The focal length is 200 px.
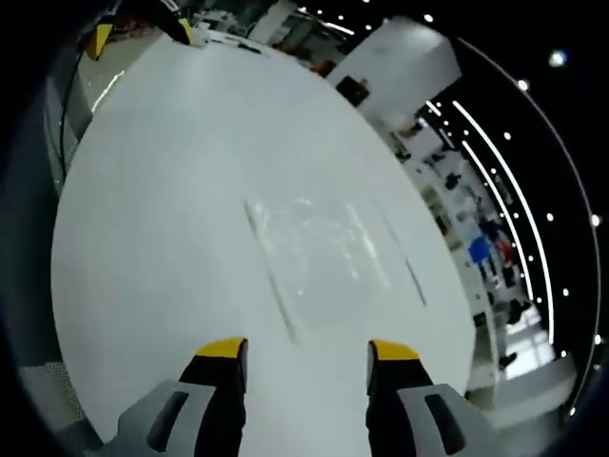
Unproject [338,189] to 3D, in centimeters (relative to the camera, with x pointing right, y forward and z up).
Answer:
(6.3, 37.6, 10.2)

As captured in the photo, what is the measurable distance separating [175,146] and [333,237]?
0.261m

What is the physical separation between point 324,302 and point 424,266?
41.3 centimetres

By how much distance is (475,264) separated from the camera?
1.678 meters

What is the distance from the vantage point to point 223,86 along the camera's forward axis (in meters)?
0.328

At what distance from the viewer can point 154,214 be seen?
15.6cm

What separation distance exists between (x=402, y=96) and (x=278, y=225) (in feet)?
9.735

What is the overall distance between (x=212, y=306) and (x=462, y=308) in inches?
36.86

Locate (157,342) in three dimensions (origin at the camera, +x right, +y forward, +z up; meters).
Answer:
(-0.118, 0.114, -0.079)

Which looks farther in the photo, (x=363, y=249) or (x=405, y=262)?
(x=405, y=262)

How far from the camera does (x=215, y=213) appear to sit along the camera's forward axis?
20.0 cm

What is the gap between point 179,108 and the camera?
227 mm

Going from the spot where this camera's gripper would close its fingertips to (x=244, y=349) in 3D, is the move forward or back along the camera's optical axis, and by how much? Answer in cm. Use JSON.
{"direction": "back", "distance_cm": 3.5}

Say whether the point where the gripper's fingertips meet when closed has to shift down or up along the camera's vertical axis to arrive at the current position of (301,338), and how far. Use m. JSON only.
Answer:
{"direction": "down", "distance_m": 0.044}

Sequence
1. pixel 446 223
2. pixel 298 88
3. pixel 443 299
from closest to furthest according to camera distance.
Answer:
1. pixel 443 299
2. pixel 298 88
3. pixel 446 223

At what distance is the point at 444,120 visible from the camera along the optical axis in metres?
3.372

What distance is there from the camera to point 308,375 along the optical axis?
0.177m

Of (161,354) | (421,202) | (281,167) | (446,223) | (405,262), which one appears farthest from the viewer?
(446,223)

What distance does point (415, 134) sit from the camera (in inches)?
75.81

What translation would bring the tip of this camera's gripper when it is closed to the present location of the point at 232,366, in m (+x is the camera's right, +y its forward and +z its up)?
(-0.043, -0.055, 0.001)

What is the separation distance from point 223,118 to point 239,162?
0.115 metres

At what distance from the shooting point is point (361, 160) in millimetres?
550

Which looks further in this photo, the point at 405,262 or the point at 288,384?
the point at 405,262

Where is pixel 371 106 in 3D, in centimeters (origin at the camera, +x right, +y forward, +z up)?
(87.4, 212.3, 181.5)

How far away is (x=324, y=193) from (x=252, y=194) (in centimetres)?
13.9

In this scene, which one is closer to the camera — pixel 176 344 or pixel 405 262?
pixel 176 344

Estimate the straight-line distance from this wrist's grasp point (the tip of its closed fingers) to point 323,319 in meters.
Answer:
0.101
